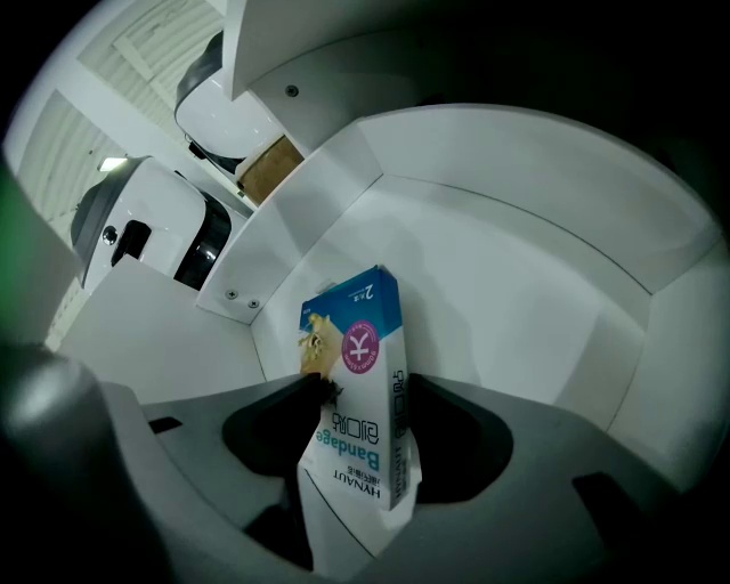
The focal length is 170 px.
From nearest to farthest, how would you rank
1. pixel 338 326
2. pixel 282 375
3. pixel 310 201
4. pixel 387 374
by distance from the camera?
pixel 387 374, pixel 338 326, pixel 282 375, pixel 310 201

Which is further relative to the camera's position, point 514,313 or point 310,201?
point 310,201

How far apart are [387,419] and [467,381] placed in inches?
2.18

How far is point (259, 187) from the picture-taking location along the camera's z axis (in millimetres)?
237

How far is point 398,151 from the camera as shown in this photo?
0.152 metres

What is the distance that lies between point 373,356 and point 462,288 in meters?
0.078

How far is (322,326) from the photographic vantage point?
102mm

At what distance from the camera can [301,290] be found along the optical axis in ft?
0.624

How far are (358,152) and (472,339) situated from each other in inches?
8.95

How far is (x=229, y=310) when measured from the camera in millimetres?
188

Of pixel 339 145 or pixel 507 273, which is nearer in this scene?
pixel 507 273

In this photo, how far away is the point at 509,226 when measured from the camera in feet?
0.347

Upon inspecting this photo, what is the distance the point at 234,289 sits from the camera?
17.9 cm

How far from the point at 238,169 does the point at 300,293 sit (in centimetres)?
27.5

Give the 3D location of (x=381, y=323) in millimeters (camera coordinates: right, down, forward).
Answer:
(9, 15, 84)

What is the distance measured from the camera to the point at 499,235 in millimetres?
108

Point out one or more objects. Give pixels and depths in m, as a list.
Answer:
- open drawer [514,262]: 0.096 m
- small bandage box [358,423]: 0.072 m

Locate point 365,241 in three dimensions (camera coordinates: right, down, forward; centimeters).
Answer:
(0.2, -5.2, 17.1)
